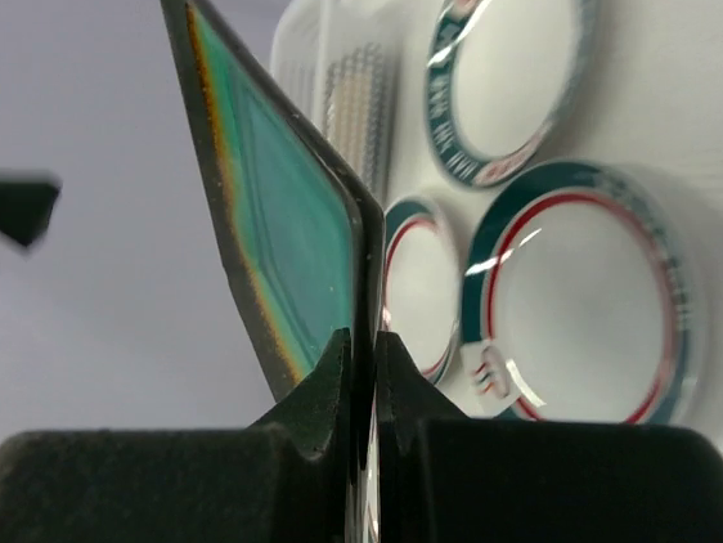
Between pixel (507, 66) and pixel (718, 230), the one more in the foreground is pixel (718, 230).
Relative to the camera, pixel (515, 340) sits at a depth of 14.8 inches.
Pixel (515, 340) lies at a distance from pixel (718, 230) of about 6.5 inches.
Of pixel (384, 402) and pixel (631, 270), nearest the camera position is pixel (384, 402).
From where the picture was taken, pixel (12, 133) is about 29.6 inches away.
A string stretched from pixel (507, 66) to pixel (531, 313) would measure 7.5 inches.
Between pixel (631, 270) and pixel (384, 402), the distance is 9.5 inches.
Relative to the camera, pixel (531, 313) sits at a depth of 14.1 inches.
